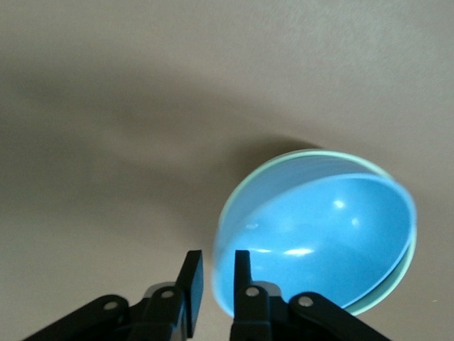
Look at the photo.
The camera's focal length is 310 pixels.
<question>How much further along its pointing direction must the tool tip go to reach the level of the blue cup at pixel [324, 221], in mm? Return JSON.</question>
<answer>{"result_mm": 85}</answer>
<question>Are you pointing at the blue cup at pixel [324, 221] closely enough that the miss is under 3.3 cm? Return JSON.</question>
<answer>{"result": false}</answer>
